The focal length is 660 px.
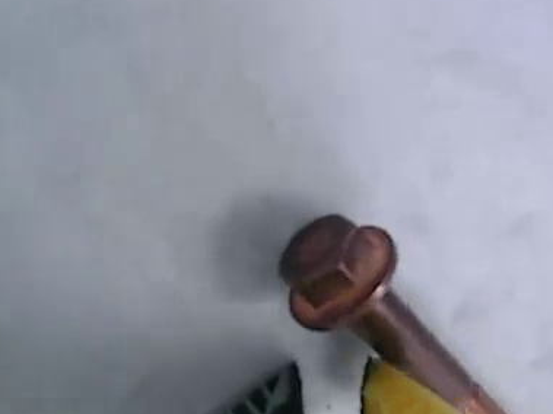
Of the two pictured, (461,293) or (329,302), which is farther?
(461,293)

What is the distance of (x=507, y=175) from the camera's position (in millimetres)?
145

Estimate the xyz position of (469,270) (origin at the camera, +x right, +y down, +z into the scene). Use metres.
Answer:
(0.043, 0.014, 0.145)

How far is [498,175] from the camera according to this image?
0.472 ft

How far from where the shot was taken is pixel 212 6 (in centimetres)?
11.3

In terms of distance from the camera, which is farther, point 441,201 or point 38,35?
point 441,201

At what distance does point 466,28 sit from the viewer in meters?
0.134

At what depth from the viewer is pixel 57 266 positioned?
109 mm

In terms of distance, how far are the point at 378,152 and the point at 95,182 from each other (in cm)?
5.4

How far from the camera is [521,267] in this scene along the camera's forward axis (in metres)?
0.151

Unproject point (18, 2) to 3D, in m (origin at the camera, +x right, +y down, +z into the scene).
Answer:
(-0.037, -0.029, 0.101)

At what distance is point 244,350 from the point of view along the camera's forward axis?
0.409ft

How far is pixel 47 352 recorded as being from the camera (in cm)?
11.0

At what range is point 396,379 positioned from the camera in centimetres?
11.5

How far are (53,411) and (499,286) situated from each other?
0.322 feet

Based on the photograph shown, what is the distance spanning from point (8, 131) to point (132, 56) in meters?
0.022

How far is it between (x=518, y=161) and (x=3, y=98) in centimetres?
10.4

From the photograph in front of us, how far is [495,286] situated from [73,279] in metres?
0.092

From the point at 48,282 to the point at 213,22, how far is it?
0.050m

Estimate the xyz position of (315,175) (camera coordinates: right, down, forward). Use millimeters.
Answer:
(7, -6, 125)
